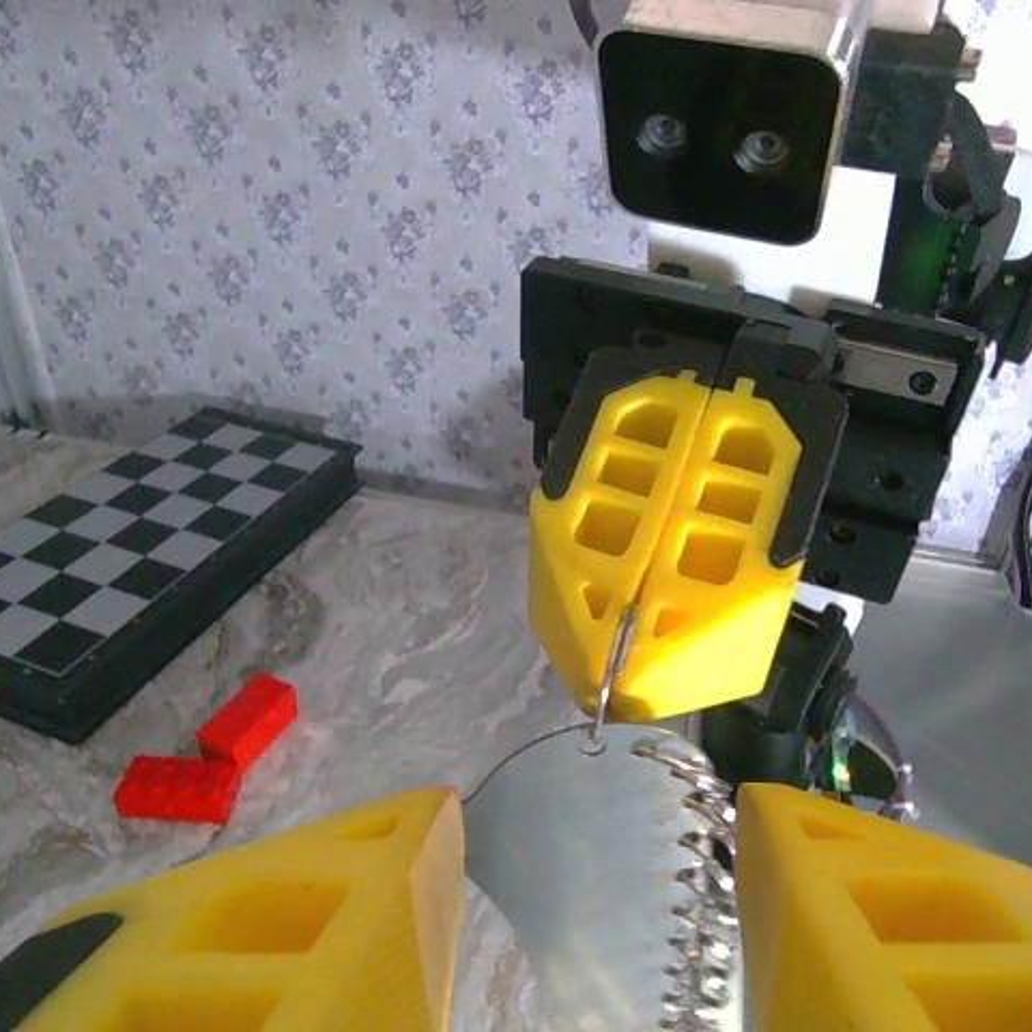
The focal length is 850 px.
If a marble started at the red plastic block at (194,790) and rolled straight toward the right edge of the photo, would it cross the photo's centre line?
Yes

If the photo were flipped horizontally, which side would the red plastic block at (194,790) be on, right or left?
Right

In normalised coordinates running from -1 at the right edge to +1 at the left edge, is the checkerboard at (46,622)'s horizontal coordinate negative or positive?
Positive

